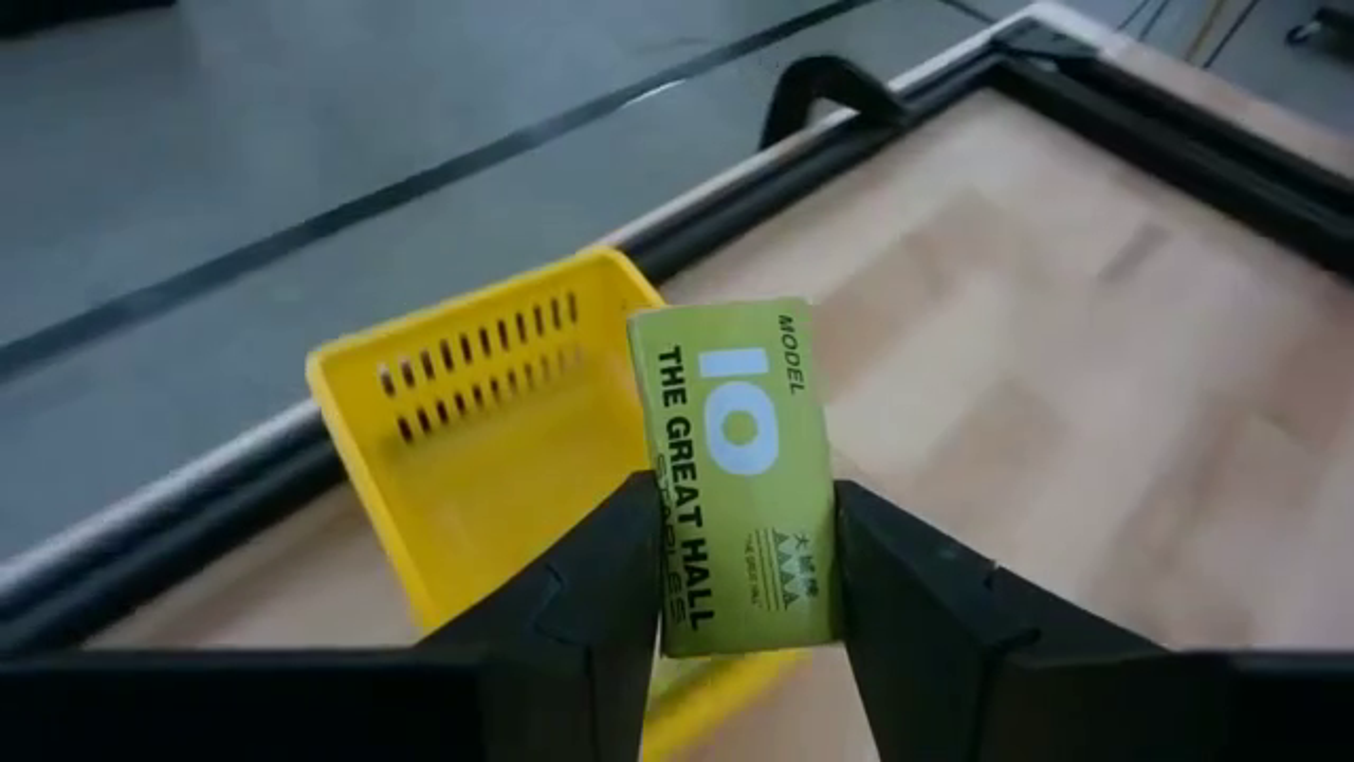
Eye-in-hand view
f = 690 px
Pushing the green staple box near (735, 477) to the yellow basket near (470, 403) moves it, in depth from the camera, farther
Relative to the yellow basket near (470, 403), the green staple box near (735, 477) is on the right in the image.
